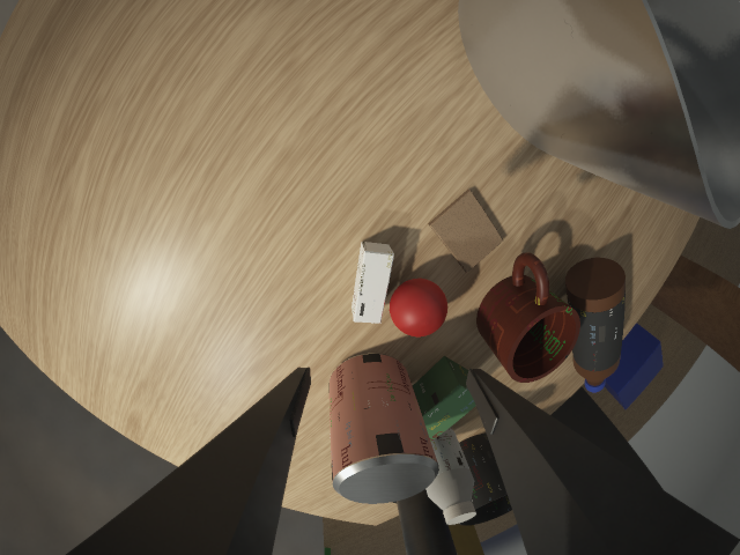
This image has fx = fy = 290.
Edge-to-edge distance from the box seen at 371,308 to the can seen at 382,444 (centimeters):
4.2
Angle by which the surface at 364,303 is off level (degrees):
0
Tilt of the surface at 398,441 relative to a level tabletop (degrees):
90
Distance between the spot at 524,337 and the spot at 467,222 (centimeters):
13.5
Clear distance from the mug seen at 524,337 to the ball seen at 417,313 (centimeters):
4.4
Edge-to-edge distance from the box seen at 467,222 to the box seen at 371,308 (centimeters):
3.2
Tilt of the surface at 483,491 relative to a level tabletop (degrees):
89
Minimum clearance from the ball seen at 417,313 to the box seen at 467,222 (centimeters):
2.6
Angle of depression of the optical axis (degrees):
65
